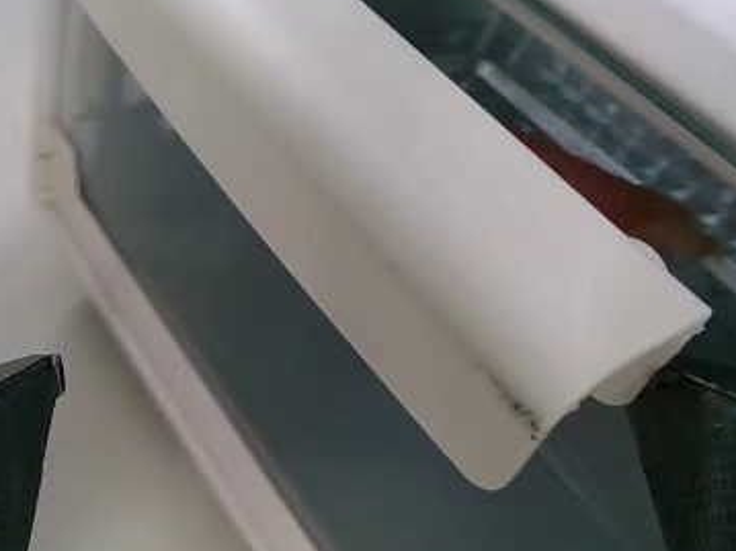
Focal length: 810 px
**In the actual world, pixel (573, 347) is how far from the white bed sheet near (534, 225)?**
I can't tell, because I don't see any white bed sheet.

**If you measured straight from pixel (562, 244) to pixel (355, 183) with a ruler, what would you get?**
Roughly 2.3 cm.

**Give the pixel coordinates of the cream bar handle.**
(339, 156)

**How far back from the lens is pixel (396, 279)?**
That's 8.8 cm.

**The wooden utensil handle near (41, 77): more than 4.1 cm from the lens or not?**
I don't see any wooden utensil handle in this image.

